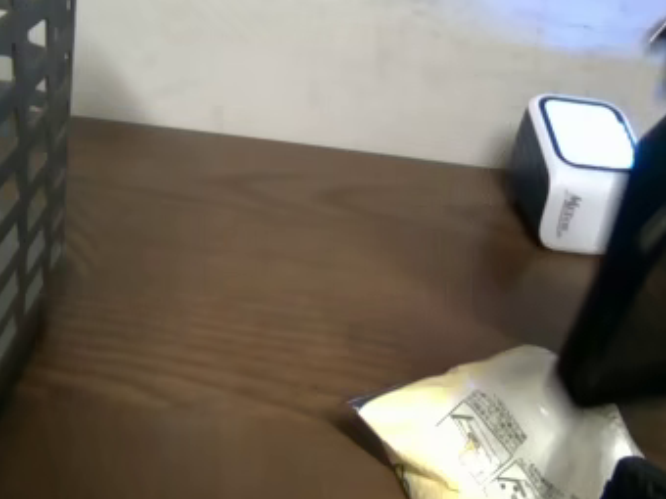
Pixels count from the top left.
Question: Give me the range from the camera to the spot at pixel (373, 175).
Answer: Approx. 55.7 cm.

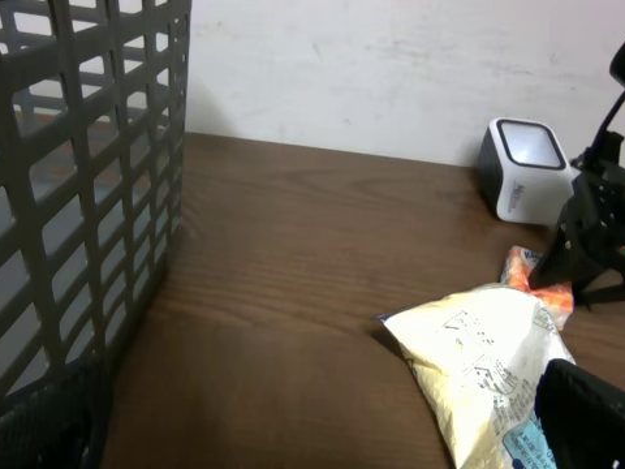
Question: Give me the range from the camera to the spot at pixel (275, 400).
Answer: Approx. 26.0 cm.

